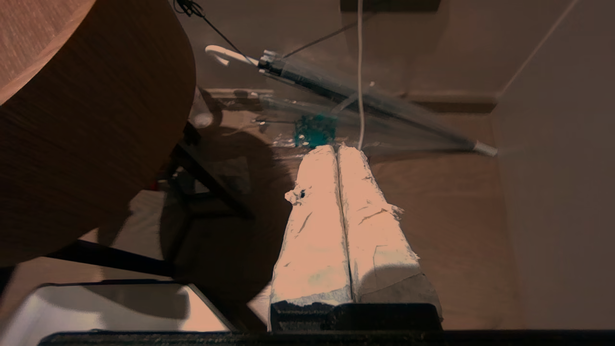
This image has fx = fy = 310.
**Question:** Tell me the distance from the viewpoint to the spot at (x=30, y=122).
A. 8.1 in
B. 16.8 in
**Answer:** A

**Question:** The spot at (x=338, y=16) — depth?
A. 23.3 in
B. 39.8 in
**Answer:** A

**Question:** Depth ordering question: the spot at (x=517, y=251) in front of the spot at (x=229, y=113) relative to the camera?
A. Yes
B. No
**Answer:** A

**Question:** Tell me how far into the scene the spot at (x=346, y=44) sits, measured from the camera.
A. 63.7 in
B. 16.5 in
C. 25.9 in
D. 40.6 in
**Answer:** C

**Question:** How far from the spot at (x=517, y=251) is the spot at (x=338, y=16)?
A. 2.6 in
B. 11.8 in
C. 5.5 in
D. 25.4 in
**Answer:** D

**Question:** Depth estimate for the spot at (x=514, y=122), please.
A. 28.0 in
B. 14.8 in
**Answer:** A

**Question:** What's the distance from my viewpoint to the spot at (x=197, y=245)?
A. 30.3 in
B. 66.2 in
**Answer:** A

